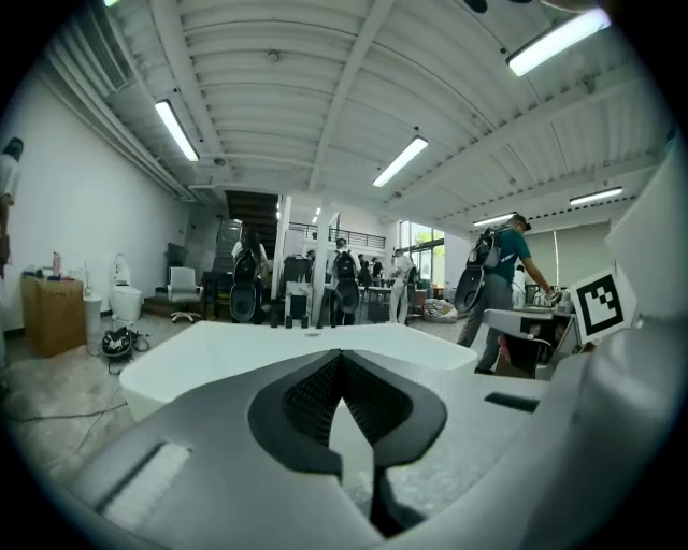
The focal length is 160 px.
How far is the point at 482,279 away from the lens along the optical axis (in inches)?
45.48

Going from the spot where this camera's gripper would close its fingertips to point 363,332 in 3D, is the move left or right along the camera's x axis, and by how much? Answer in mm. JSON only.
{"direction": "right", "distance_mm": 136}

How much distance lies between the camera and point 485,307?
1.225 meters

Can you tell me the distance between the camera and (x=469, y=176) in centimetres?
221.0

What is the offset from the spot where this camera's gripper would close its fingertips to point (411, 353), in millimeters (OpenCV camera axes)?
(342, 361, 632)

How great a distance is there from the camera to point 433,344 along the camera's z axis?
836mm

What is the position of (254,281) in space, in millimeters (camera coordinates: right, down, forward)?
(-1126, 114, 1917)

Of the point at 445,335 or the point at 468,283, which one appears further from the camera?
the point at 445,335

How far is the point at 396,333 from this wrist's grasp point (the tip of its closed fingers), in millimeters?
1070

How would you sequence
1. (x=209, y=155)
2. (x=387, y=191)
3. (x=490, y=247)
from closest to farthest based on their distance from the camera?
(x=490, y=247) < (x=209, y=155) < (x=387, y=191)

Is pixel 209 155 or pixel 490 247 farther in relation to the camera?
pixel 209 155

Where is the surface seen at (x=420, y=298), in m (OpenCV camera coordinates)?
(1.914, 0.615, 3.718)

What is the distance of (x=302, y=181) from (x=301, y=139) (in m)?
1.158

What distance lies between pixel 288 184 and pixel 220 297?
256.5 centimetres

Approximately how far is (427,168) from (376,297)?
2743mm

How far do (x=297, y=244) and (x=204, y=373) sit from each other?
429.7 cm

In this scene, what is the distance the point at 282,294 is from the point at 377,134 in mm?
3317

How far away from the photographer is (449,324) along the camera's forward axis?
3317 mm

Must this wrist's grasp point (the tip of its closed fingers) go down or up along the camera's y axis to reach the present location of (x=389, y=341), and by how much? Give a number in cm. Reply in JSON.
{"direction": "down", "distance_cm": 36.1}

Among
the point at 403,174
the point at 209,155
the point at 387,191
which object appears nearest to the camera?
the point at 209,155

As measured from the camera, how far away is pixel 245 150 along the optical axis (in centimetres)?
202.6

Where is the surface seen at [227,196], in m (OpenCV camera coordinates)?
(-2.607, -1.748, 3.014)

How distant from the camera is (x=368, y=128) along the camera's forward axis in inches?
65.81

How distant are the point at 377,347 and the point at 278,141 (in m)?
2.834

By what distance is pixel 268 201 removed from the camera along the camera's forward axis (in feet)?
11.259

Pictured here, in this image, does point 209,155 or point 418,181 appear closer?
point 209,155

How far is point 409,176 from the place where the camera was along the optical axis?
2.603m
